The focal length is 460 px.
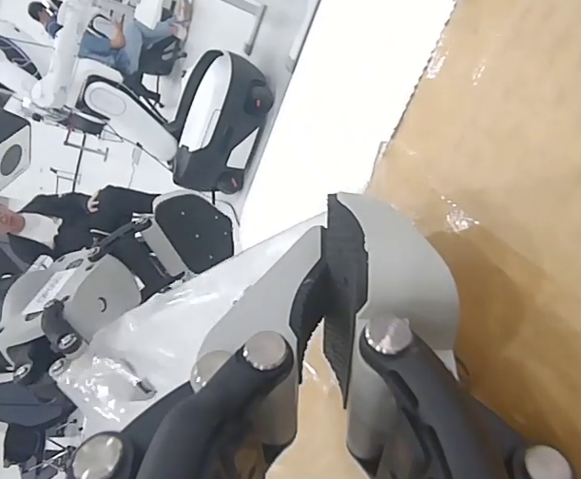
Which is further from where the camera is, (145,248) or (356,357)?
(145,248)

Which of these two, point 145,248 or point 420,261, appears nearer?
point 420,261

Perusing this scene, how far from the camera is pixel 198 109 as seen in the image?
211.8 cm

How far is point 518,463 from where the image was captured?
67 mm

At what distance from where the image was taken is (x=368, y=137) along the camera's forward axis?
415mm

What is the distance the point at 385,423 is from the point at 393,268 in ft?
0.104

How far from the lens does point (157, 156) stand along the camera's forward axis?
88.18 inches

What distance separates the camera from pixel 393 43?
403 mm

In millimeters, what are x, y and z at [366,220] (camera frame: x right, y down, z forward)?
(18, -5, 110)

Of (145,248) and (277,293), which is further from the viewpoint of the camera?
(145,248)

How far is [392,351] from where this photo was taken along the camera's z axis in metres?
0.084

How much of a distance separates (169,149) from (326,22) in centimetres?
180.9

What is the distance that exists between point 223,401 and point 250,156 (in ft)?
7.067

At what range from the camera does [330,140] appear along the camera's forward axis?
47.6 centimetres

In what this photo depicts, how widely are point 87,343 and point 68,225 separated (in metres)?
2.453

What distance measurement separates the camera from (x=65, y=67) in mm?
1716

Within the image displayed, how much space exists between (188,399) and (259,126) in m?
2.157

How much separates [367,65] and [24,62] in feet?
5.872

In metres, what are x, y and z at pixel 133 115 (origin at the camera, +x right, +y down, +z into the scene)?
(-0.704, -0.554, 2.079)

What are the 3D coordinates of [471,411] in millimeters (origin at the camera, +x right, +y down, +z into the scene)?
(30, 29, 73)

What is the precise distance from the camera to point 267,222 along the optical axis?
0.589 m
